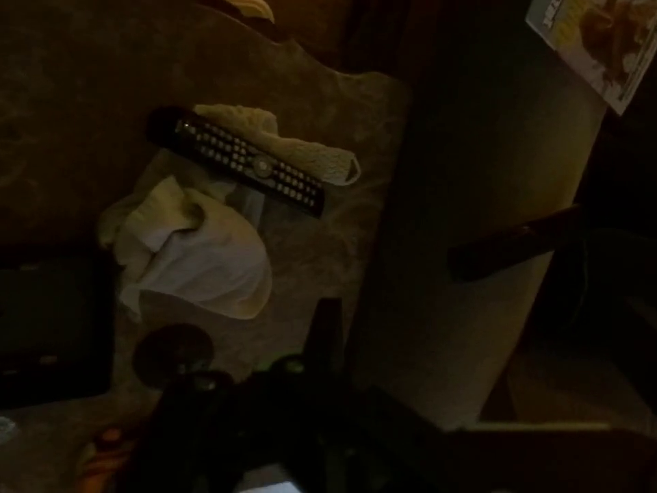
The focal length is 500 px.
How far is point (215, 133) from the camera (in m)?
0.521
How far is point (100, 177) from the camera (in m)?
0.519
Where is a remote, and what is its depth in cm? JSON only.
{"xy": [182, 132], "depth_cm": 49.5}
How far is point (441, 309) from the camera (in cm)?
68.6
